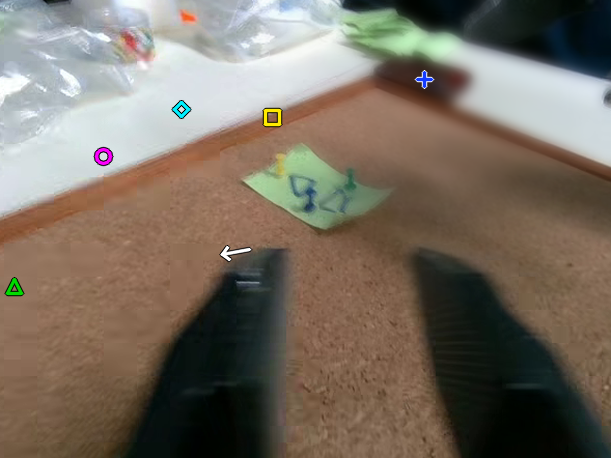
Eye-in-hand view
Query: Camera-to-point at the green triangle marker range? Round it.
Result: 17 centimetres
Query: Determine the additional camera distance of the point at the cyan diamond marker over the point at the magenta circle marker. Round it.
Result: 6 centimetres
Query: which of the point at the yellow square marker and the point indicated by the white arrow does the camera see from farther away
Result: the point at the yellow square marker
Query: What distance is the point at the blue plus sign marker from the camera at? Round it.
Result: 40 centimetres
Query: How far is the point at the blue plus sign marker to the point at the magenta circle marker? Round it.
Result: 30 centimetres
